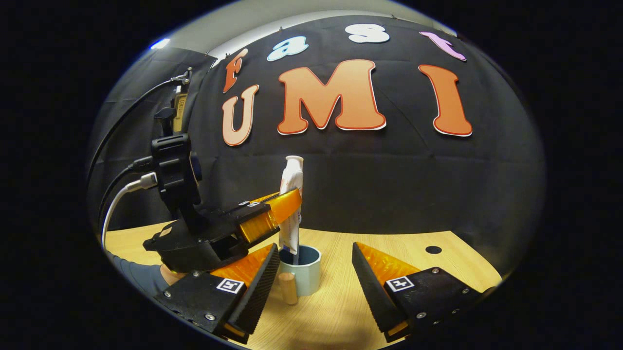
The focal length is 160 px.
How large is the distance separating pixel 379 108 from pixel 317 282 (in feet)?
1.662

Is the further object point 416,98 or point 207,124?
point 207,124

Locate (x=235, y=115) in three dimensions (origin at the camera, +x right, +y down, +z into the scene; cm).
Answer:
(-34.5, -32.4, 58.0)

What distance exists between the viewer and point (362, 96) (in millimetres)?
390

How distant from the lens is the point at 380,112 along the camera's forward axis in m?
0.386

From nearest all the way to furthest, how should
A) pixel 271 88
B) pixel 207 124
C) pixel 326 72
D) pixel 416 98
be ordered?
pixel 416 98 < pixel 326 72 < pixel 271 88 < pixel 207 124

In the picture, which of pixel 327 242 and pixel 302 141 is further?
pixel 302 141

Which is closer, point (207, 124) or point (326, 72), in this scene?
point (326, 72)

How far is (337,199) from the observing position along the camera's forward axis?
48.1 centimetres

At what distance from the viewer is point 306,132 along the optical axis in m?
0.481

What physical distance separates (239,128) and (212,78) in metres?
0.534

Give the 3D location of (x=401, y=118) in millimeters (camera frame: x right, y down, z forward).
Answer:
(261, -201, 370)

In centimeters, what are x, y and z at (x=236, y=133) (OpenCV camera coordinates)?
(-33.1, -22.5, 59.1)

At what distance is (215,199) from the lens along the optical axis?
71.0 cm

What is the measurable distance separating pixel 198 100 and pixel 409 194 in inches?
43.08

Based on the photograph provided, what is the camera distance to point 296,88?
457 mm

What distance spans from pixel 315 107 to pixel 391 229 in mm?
509

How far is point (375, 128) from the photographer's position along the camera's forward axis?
1.318 ft

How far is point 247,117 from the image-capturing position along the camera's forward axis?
55.4 centimetres

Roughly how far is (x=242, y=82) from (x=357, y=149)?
0.640 m

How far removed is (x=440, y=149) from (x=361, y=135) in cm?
25.9

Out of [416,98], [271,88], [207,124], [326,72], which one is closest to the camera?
[416,98]

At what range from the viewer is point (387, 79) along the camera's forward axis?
351mm
